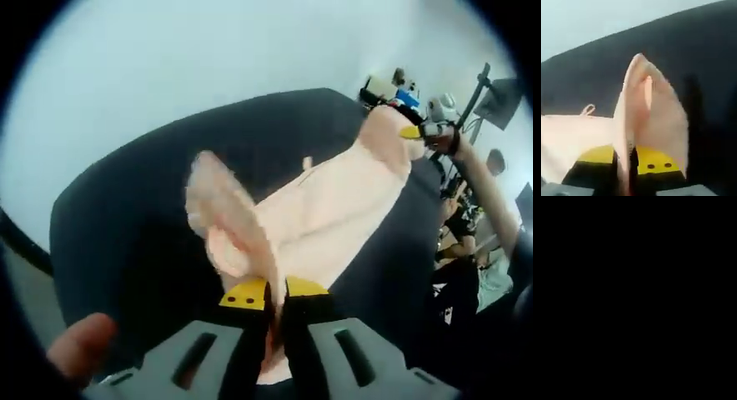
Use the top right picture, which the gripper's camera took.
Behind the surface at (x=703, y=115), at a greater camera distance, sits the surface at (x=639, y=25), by 25.3 centimeters.
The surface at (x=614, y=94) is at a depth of 33.2 centimeters.
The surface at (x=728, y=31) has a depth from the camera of 28.1 centimeters.
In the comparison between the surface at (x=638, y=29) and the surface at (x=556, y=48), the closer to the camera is the surface at (x=638, y=29).
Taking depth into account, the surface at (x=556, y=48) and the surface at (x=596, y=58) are 31.4 centimeters apart.
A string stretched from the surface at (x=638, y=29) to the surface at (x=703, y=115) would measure 34.7 centimeters.
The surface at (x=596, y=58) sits 46.6 centimeters from the camera.
